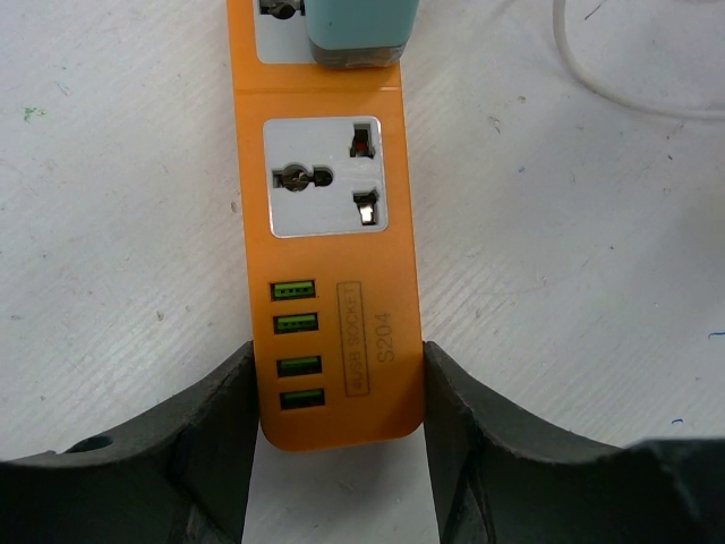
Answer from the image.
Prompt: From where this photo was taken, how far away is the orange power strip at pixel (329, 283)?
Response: 12.7 centimetres.

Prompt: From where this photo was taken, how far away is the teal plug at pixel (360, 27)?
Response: 11.2 centimetres.

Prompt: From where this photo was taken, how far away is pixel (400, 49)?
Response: 11.9 centimetres.

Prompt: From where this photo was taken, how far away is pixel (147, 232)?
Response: 14.8 centimetres.

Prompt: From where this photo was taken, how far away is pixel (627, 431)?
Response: 17.6 centimetres.

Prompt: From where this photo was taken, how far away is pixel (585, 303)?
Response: 17.3 centimetres.

